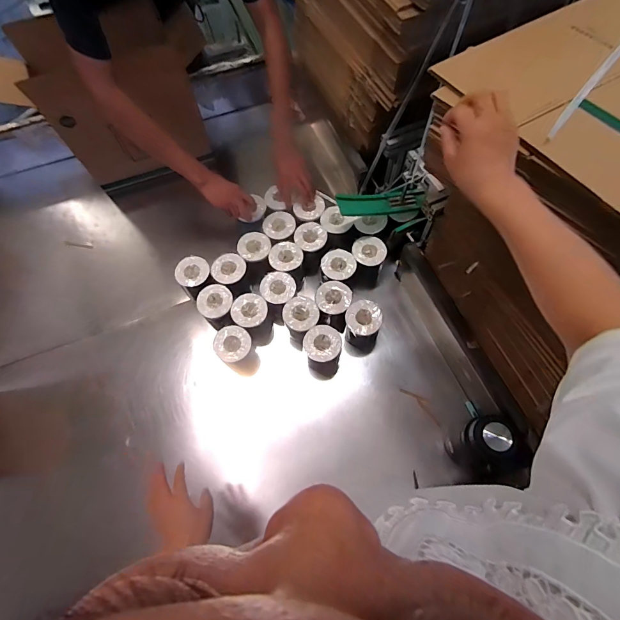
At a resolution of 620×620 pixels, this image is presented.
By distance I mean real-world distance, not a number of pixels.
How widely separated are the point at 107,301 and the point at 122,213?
317 mm

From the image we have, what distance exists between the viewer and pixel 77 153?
3.544 ft

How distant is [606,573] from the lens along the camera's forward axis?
7.19 inches

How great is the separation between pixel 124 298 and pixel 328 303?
637mm

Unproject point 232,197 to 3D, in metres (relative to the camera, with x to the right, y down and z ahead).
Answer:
(-0.209, -0.306, 0.983)

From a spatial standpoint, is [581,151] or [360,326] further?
[360,326]

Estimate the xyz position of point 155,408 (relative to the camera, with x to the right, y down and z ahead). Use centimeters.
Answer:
(-41.1, 26.1, 96.7)

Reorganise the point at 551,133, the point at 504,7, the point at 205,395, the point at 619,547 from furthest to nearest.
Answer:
the point at 205,395 > the point at 504,7 > the point at 551,133 > the point at 619,547

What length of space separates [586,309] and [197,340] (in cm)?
88.7

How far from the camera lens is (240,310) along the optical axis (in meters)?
0.93

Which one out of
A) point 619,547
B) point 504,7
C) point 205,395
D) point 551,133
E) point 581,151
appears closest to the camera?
point 619,547

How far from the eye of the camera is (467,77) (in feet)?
1.89

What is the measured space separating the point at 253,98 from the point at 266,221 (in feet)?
2.15

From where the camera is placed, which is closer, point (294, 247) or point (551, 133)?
point (551, 133)

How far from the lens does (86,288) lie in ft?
3.57

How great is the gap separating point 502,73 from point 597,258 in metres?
0.36

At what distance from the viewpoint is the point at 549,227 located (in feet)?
1.35

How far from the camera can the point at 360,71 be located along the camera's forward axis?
876mm

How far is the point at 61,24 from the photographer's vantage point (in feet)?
2.39

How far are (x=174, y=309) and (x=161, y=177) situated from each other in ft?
1.57

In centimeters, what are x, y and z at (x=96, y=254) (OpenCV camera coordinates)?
(-66.2, -17.4, 112.7)

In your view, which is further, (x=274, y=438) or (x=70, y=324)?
(x=70, y=324)

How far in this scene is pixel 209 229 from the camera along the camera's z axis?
1.26 meters
